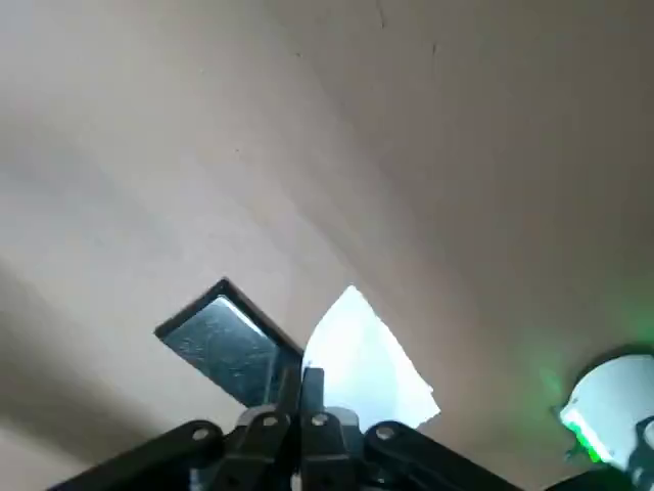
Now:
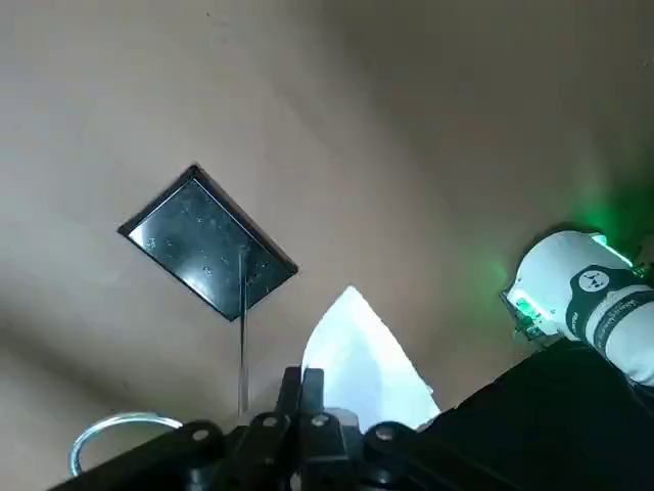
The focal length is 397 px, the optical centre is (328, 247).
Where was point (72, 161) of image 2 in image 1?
[114, 274]
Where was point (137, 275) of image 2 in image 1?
[171, 369]
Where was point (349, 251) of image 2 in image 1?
hidden
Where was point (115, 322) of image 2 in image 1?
[152, 406]
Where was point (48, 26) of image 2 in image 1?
[95, 167]
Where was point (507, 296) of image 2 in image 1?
[560, 413]
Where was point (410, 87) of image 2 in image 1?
[449, 211]
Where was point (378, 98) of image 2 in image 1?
[413, 222]
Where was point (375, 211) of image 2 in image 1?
[408, 325]
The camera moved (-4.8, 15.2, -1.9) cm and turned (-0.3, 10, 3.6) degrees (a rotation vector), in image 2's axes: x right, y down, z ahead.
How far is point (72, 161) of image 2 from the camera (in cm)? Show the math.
Same point in image 1: (114, 274)
Lens distortion: small
Without the rotation = (114, 274) rotated by (0.3, -10, -3.6) degrees = (17, 292)
Shift in y = 292 - 161 = 131 px
Pixels from centre = 292 - 247 = 45 px
Depth = (focal length × move down - pixels from centre × move ahead) / shift = (397 × 15.2 - 45 × (-1.9)) / 131 = (6034.4 - (-85.5)) / 131 = 6119.9 / 131 = 46.7 cm
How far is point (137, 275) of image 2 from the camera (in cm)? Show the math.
Same point in image 1: (171, 369)
Lens distortion: small
Without the rotation = (171, 369) rotated by (0.3, -10, -3.6) degrees = (93, 390)
Shift in y = 390 - 275 = 115 px
Pixels from centre = 390 - 247 = 143 px
Depth = (focal length × move down - pixels from centre × move ahead) / shift = (397 × 15.2 - 143 × (-1.9)) / 115 = (6034.4 - (-271.7)) / 115 = 6306.1 / 115 = 54.8 cm
